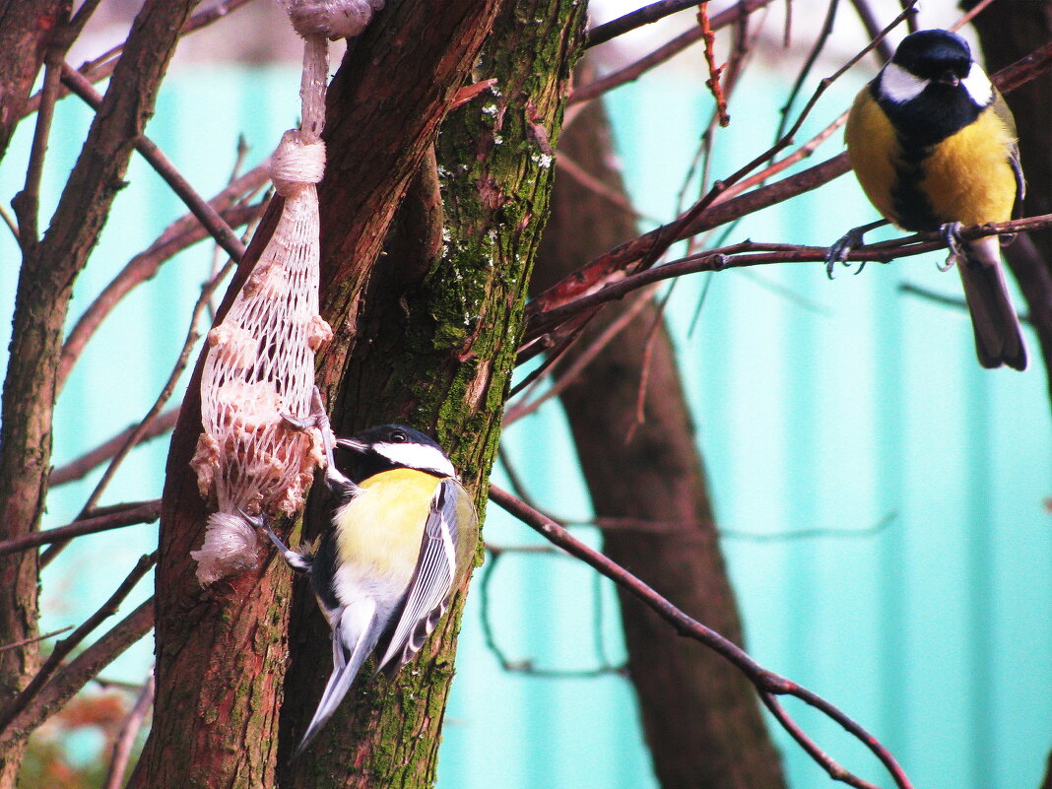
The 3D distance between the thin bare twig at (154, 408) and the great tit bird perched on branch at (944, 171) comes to 32 cm.
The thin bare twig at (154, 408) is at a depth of 56 cm.
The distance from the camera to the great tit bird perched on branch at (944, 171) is 62 cm.
